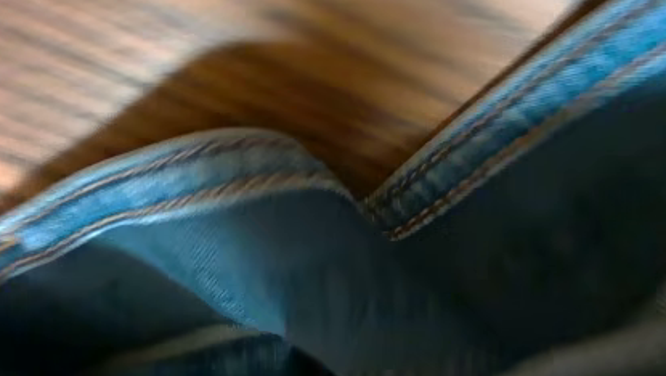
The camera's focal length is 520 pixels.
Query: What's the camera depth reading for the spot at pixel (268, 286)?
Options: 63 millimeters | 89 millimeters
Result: 89 millimeters
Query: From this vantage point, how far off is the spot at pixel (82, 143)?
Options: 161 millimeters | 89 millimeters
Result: 89 millimeters
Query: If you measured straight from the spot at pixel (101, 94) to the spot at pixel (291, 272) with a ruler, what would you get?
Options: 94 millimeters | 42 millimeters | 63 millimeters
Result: 42 millimeters
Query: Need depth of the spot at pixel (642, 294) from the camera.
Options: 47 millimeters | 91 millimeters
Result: 91 millimeters
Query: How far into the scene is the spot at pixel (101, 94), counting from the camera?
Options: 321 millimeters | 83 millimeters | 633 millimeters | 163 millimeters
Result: 83 millimeters
